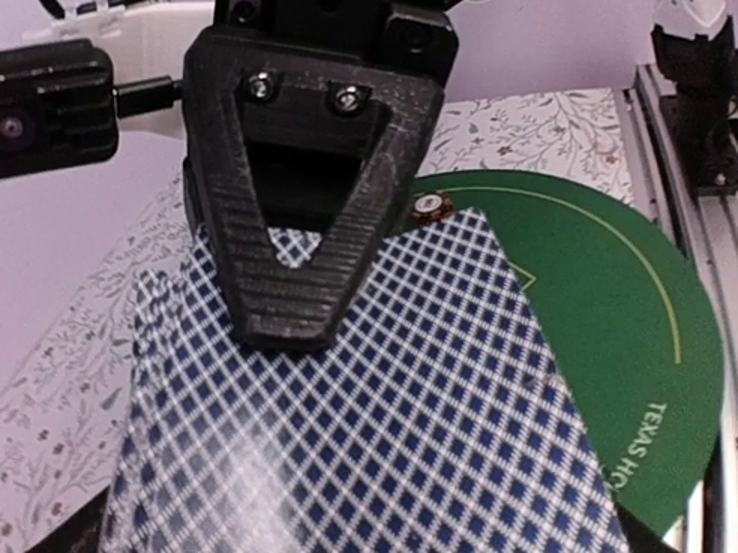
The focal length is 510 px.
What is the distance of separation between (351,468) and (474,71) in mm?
723

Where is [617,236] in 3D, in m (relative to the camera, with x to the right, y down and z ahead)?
(0.223, -0.033, 0.422)

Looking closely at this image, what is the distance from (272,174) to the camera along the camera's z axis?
0.131 metres

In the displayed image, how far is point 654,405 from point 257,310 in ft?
1.042

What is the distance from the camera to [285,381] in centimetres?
8.0

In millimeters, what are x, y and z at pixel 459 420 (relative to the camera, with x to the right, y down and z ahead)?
(13, 21, 70)

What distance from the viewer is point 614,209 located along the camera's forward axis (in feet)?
1.467

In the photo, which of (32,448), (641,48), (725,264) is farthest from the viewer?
(641,48)

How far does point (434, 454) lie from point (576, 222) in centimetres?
43.4

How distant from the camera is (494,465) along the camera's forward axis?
0.209 ft

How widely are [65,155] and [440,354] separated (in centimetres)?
12.1

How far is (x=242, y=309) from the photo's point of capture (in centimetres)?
8.3

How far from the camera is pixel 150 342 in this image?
0.260ft

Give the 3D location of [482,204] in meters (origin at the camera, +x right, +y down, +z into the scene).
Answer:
(0.117, -0.073, 0.513)

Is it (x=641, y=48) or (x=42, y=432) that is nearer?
(x=42, y=432)

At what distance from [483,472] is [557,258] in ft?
1.311

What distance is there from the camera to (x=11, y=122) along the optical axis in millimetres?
114

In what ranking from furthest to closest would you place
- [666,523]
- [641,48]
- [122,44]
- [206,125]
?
[641,48], [666,523], [122,44], [206,125]

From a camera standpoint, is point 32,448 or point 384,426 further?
point 32,448

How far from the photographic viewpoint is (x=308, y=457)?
0.227 ft

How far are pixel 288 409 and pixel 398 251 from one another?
40 mm

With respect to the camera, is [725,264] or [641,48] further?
[641,48]

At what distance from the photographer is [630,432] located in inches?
11.74
